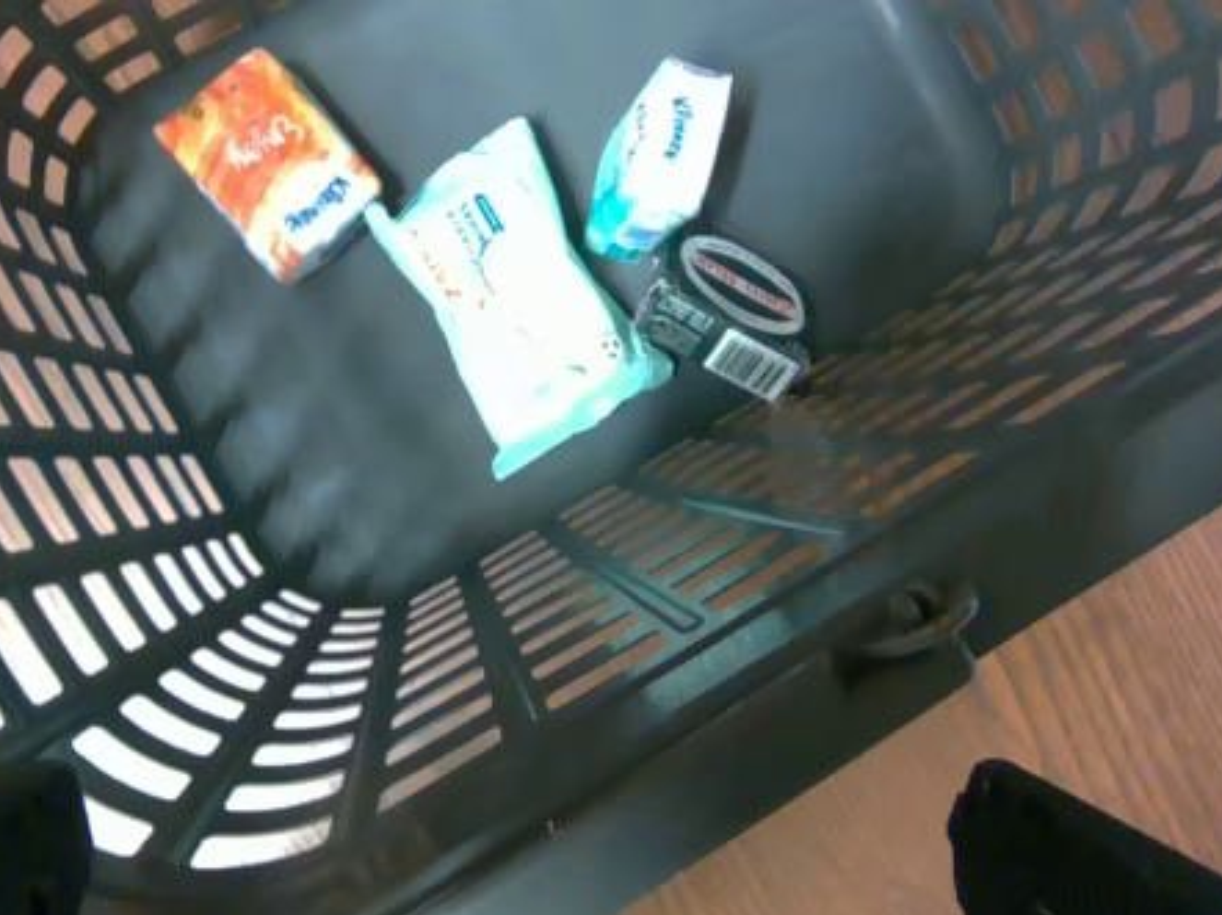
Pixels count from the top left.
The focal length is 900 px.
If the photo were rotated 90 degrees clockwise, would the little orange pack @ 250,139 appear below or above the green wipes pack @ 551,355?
Above
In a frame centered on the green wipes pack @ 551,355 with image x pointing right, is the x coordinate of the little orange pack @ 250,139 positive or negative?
Negative
